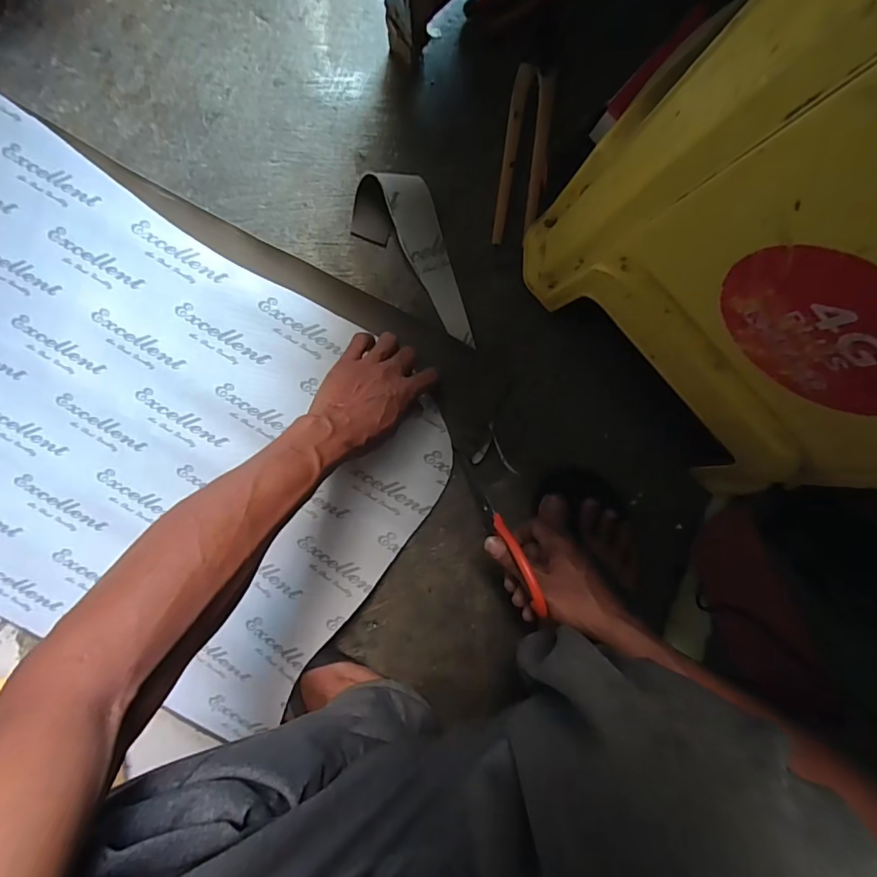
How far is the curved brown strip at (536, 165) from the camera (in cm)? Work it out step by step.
Edges: (523, 63), (498, 245)
Real size ≈ 19.4 cm
Size in the image = √((523 - 498)² + (245 - 63)²) = 184 px
Focal length ≈ 480 px
Distance from the camera = focal length × real size / size in the image = 480 × 19.4 / 184 = 50.6 cm
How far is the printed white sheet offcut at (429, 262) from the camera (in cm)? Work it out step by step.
Edges: (410, 174), (460, 341)
Real size ≈ 18.7 cm
Size in the image = √((460 - 410)² + (341 - 174)²) = 174 px
Distance from the camera = focal length × real size / size in the image = 480 × 18.7 / 174 = 51.6 cm
